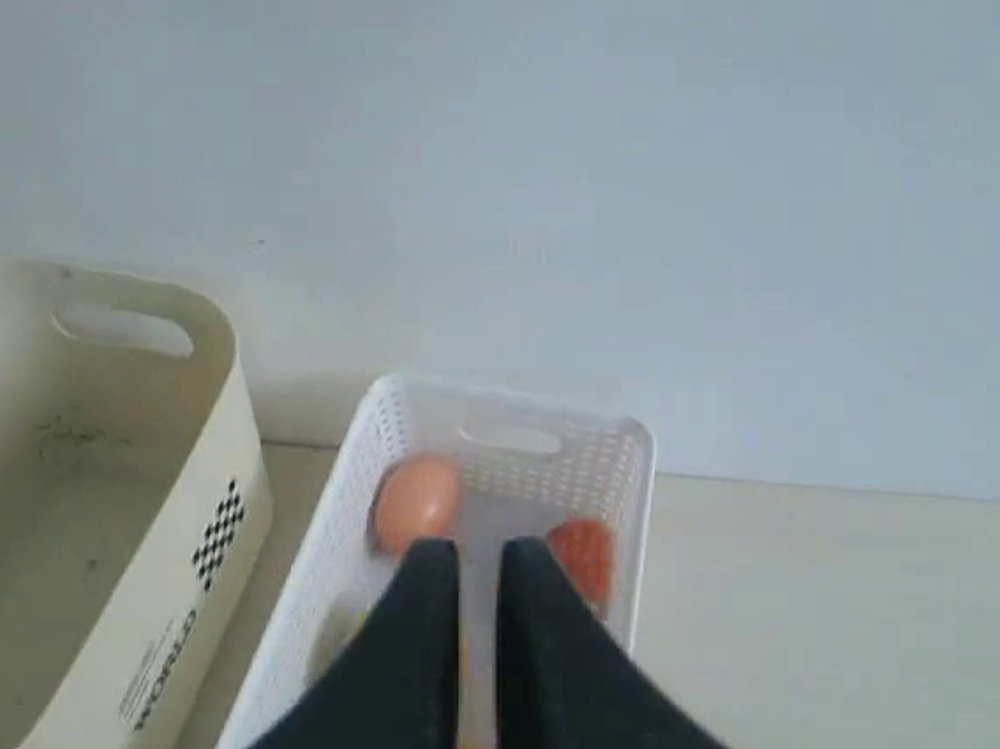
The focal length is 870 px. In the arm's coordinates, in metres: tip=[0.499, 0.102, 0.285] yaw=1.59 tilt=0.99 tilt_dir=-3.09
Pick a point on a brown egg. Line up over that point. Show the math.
Brown egg: pixel (420, 496)
Going straight down, the gripper lands: below the image
Error right in the image ≈ -0.039 m
Error up in the image ≈ 0.168 m
Image right, in the arm's axes = (cos(yaw), sin(yaw)) = (cos(1.59), sin(1.59)) = (-0.019, 1.000)
Image up, in the arm's axes = (-sin(yaw), cos(yaw)) = (-1.000, -0.019)
Move = error right * image right + error up * image up = -0.039 * (-0.019, 1.000) + 0.168 * (-1.000, -0.019) = (-0.167, -0.042) m
Target = tip + move = (0.499, 0.102) + (-0.167, -0.042) = (0.332, 0.060) m
Length of the move = sqrt((-0.167)^2 + (-0.042)^2) = 0.172 m
Lined up before the move (within 0.02 m)? 0.172 >= 0.02, so no
